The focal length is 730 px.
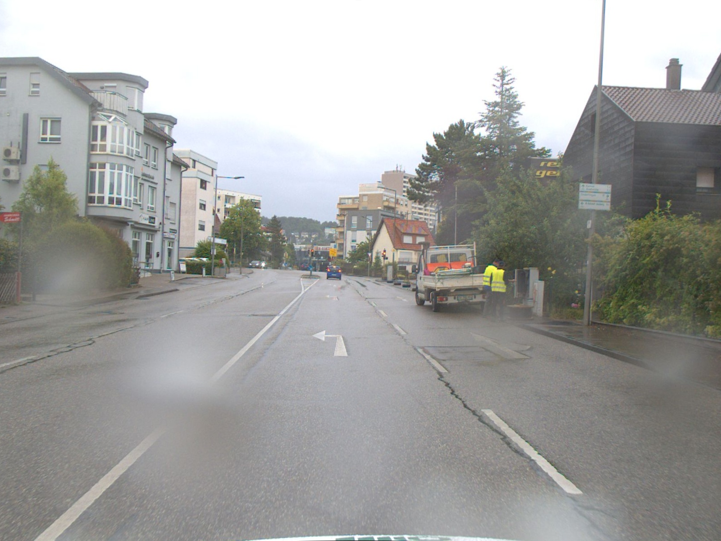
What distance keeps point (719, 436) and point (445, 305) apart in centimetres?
1842

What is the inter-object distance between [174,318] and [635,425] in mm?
15108

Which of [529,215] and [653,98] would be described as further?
[653,98]

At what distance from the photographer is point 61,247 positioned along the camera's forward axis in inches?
1197

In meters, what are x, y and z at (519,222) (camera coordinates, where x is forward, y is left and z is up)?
(24.90, -5.44, 1.55)

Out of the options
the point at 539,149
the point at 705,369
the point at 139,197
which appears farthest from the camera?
the point at 139,197

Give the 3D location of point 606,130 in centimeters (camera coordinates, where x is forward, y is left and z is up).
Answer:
(3114, -1053, 573)

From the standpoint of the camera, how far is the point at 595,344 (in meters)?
14.1

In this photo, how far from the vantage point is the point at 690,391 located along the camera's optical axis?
9.44 meters

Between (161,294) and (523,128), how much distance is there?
24031mm

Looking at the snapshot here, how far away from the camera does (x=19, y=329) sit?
53.6 ft

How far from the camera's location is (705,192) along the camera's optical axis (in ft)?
93.1

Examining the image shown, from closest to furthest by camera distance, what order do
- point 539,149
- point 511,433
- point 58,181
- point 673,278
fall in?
1. point 511,433
2. point 673,278
3. point 58,181
4. point 539,149

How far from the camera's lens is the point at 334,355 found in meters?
12.8

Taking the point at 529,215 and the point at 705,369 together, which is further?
the point at 529,215

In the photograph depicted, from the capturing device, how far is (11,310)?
21866 millimetres

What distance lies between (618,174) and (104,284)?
72.9ft

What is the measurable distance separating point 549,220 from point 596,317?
6.53 meters

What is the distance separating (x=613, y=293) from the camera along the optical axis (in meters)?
18.5

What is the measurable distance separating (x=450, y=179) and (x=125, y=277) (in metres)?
22.5

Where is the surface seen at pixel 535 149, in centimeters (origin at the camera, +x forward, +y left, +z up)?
(4187, -1003, 661)

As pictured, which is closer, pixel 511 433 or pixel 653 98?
pixel 511 433

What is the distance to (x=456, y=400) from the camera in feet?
28.3
